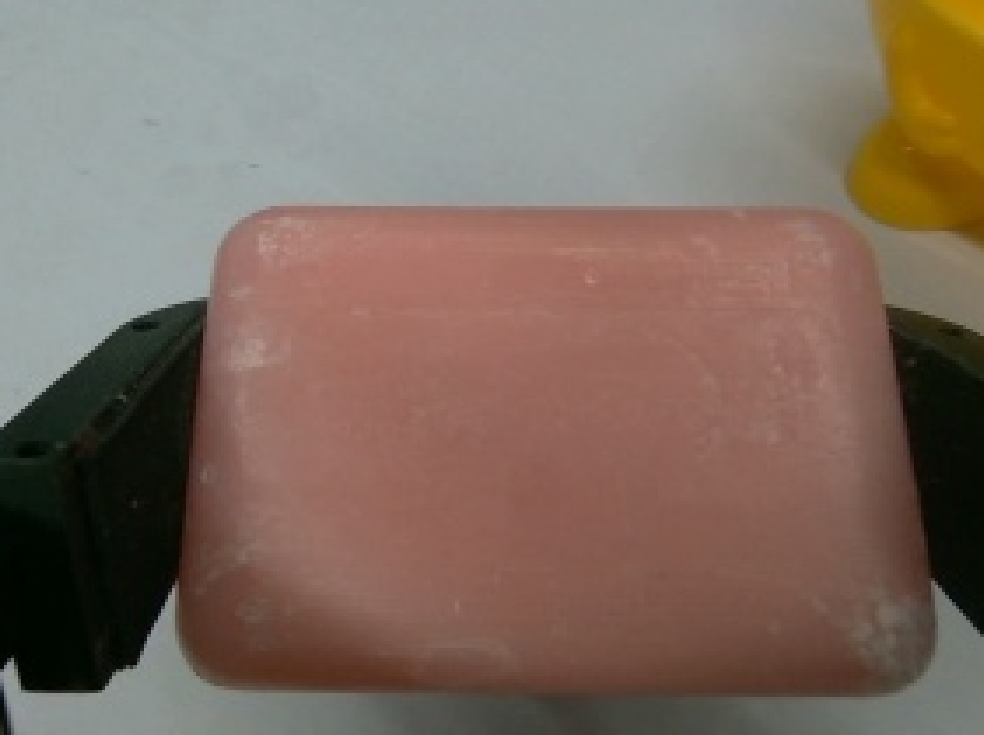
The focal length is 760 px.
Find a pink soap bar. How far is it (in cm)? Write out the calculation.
Location: (551, 484)
Opposite edges: (197, 451), (905, 451)
Apparent size = 905 - 197 = 708 px
Actual size ≈ 7.4 cm
Distance = focal length · actual size / apparent size = 760 · 7.4 / 708 = 7.9 cm
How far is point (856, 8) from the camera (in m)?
0.211
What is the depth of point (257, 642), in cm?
7.3
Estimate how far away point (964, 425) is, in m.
0.078
